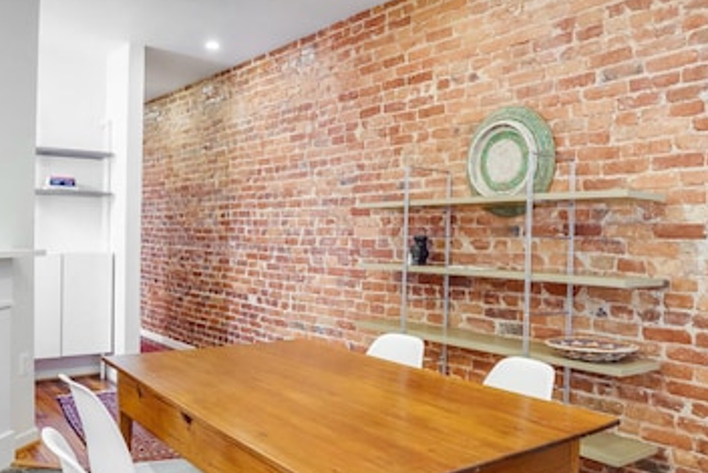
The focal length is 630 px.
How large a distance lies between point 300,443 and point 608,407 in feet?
6.39

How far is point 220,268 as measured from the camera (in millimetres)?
5611

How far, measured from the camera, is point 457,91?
11.7 ft

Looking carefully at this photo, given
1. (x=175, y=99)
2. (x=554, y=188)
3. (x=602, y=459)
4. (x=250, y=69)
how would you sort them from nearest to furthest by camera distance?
(x=602, y=459) < (x=554, y=188) < (x=250, y=69) < (x=175, y=99)

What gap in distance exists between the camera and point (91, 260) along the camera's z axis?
496cm

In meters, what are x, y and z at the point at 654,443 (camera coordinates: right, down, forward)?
(1.28, 0.88, 2.73)

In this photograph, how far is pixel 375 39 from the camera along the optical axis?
4.10 metres

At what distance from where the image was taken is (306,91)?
4.69m

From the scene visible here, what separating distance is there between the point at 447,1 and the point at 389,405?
263 centimetres

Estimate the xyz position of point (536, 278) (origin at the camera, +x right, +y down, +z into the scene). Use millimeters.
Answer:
(813, 190, 2853)

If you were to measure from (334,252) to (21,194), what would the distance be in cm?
201

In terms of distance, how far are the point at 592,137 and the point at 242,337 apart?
3.36m

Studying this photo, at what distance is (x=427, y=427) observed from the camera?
1604 mm

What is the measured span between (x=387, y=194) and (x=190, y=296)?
2.84 m

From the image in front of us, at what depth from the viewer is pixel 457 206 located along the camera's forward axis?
3553mm

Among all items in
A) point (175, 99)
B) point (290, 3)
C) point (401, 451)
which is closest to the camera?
point (401, 451)

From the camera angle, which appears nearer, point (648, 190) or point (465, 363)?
point (648, 190)

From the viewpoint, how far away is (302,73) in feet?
15.5

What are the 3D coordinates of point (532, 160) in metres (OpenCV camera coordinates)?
(0.84, -0.36, 3.00)

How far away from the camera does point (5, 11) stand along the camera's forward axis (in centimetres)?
330

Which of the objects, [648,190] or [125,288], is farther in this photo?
[125,288]

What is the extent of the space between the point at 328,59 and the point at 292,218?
121 centimetres

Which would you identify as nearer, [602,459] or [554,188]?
[602,459]
